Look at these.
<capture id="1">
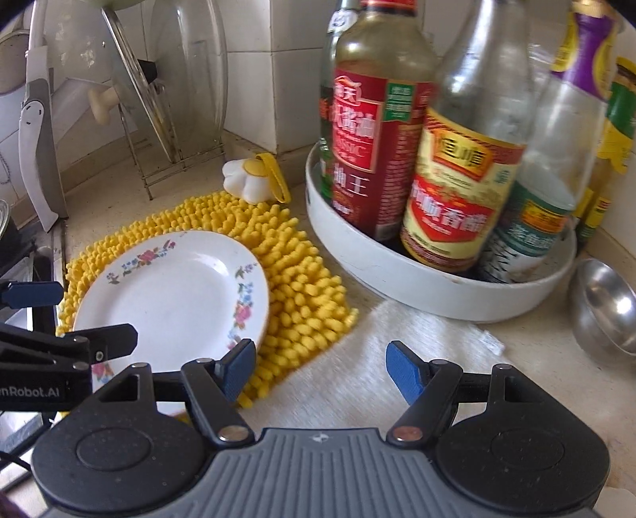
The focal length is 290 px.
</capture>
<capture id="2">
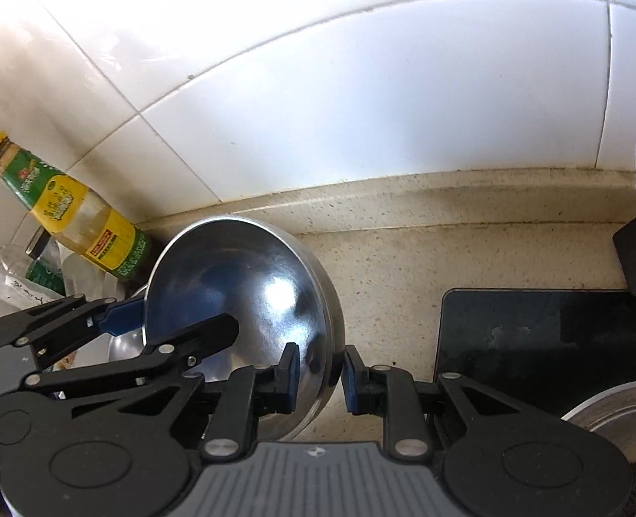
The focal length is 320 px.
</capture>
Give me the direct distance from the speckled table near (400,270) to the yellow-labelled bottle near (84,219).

approximately 29.6 centimeters

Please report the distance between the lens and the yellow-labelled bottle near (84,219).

approximately 25.8 centimeters

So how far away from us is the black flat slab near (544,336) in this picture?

approximately 15.4 centimeters

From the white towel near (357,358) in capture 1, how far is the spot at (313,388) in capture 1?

approximately 3.5 centimeters

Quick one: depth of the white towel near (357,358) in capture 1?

approximately 19.1 centimeters

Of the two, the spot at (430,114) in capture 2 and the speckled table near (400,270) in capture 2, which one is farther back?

the speckled table near (400,270) in capture 2

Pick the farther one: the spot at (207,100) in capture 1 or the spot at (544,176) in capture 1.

the spot at (207,100) in capture 1

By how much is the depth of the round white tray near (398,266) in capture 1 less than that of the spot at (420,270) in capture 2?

3.1 centimeters

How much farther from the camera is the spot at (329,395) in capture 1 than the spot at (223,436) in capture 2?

11.9 centimeters

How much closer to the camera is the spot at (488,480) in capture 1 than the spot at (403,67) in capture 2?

11.1 centimeters

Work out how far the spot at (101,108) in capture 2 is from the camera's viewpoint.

approximately 20.6 centimeters

